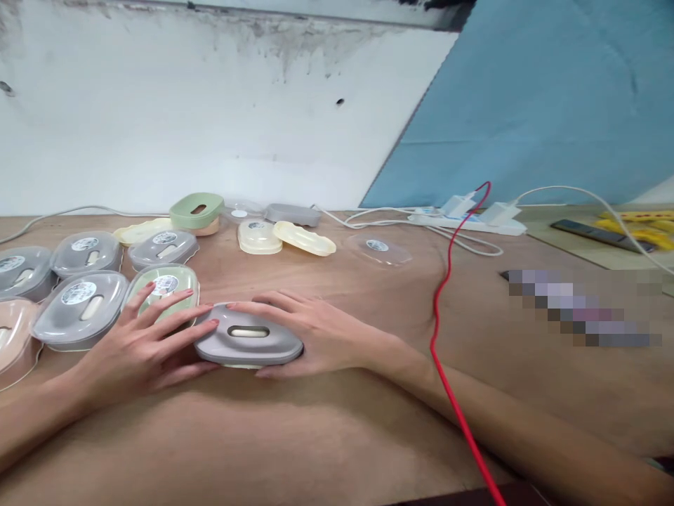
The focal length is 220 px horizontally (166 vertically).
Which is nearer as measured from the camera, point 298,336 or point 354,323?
point 298,336

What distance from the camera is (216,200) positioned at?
0.426 m

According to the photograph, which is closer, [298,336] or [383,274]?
[298,336]

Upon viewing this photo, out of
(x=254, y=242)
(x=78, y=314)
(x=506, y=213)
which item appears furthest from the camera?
(x=506, y=213)

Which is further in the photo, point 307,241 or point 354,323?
point 307,241

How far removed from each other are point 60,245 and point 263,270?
36.2 centimetres

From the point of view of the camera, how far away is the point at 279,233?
0.430 meters

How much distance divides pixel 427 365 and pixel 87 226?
26.28 inches

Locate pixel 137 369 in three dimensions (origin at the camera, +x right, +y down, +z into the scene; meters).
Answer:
(-0.172, 0.143, 0.152)

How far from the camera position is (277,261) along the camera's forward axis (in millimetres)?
423

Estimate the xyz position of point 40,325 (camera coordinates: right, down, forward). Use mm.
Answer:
(-339, 119, 155)

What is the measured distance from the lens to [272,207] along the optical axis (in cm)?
51.1

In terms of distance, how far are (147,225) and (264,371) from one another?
0.450 m

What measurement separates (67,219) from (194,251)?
369mm

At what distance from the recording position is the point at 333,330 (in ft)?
0.834

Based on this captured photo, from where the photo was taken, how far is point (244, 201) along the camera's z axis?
1.684 feet

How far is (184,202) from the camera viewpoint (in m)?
0.394

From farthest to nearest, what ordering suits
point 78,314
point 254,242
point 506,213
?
1. point 506,213
2. point 254,242
3. point 78,314

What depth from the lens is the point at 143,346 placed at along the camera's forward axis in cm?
15.9

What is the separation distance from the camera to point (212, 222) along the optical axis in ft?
1.319

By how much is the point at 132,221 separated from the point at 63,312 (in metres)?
0.312

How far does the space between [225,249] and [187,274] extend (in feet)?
0.459

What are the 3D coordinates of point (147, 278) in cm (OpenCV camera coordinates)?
(-25.8, 4.9, 24.6)
